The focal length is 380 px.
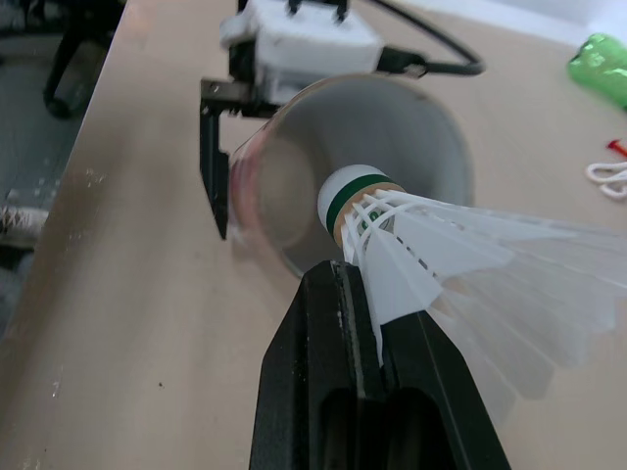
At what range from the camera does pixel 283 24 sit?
14.3cm

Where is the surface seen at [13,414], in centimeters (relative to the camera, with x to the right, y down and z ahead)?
(-13.2, 7.8, 16.5)

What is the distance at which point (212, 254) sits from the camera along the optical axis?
235 millimetres

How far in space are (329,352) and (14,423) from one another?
0.586 ft

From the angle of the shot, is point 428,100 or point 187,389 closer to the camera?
point 428,100

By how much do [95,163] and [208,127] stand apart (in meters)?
0.11

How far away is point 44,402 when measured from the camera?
170 mm

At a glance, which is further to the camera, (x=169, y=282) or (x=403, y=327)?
(x=169, y=282)

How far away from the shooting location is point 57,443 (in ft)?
0.53

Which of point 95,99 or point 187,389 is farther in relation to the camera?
point 95,99

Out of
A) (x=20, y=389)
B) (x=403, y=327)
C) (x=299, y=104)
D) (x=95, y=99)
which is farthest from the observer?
(x=95, y=99)

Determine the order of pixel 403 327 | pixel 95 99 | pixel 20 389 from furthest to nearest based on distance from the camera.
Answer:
pixel 95 99 → pixel 20 389 → pixel 403 327

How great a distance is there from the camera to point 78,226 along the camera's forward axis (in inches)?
9.01

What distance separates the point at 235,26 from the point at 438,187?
0.427ft

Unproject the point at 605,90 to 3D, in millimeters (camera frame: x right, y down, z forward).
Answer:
(430, -217, 564)

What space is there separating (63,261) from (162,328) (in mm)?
71

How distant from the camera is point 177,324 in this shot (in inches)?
8.04

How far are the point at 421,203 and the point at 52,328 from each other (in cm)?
19.2

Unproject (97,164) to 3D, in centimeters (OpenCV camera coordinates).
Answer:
(-15.1, -4.9, 26.2)

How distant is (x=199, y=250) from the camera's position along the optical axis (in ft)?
0.77

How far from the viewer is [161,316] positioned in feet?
0.67

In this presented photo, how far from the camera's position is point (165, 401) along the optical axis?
0.589ft

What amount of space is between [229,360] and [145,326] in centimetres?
4.8
